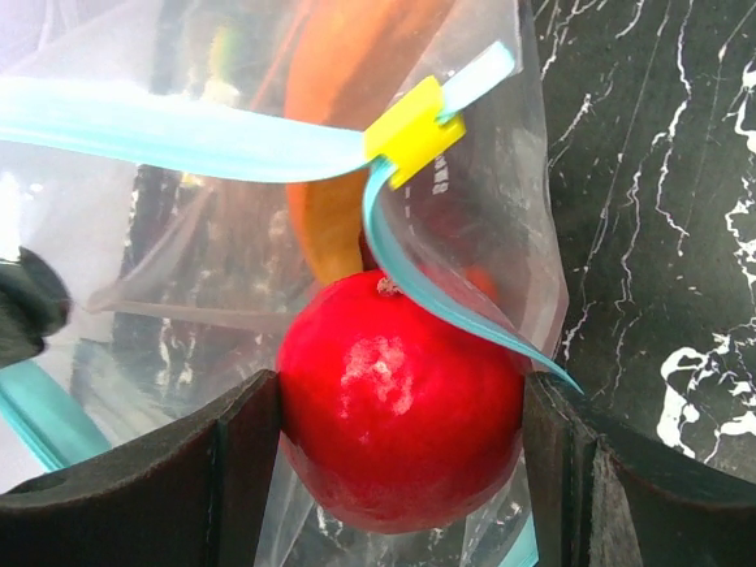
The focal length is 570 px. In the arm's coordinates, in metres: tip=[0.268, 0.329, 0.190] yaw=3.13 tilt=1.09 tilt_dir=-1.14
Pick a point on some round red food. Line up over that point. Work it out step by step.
Round red food: at (401, 389)
Where the gripper would land: (404, 382)
Offset right in the image ≈ 0.014 m
Offset up in the image ≈ 0.000 m
Image right, in the arm's axes = (cos(yaw), sin(yaw)) = (cos(3.13), sin(3.13)) = (-1.000, 0.012)
Image up, in the arm's axes = (-sin(yaw), cos(yaw)) = (-0.012, -1.000)
Move = offset right * image right + offset up * image up = 0.014 * (-1.000, 0.012) + 0.000 * (-0.012, -1.000) = (-0.014, 0.000) m
New position = tip + move = (0.268, 0.329) + (-0.014, 0.000) = (0.254, 0.329) m
Distance to move = sqrt((-0.014)^2 + 0.000^2) = 0.014 m
Lined up before moving (within 0.02 m)? 0.014 < 0.02, so yes
